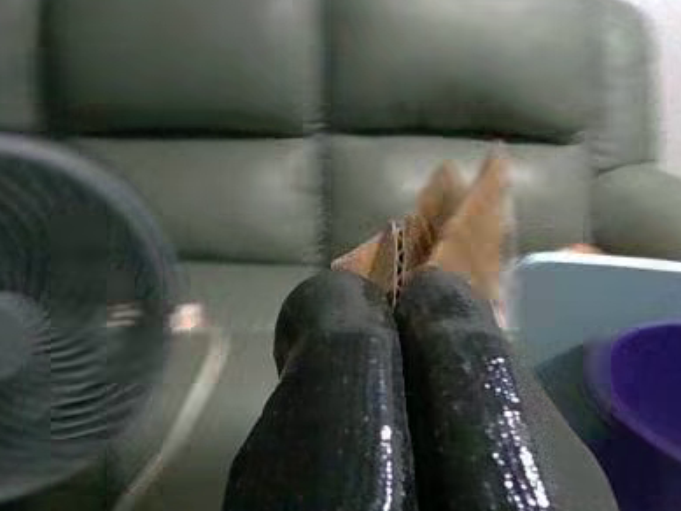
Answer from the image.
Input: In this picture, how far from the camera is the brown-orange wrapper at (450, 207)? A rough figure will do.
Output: It's about 129mm away.
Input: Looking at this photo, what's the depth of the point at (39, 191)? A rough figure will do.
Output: Approximately 446mm.
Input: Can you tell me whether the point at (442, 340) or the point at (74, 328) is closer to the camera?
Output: It's the point at (442, 340).
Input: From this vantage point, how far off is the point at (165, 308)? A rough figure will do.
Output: Maybe 497mm.
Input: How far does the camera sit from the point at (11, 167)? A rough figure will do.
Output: Somewhere near 430mm.
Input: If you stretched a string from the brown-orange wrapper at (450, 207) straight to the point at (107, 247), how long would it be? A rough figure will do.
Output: Roughly 391mm in a straight line.
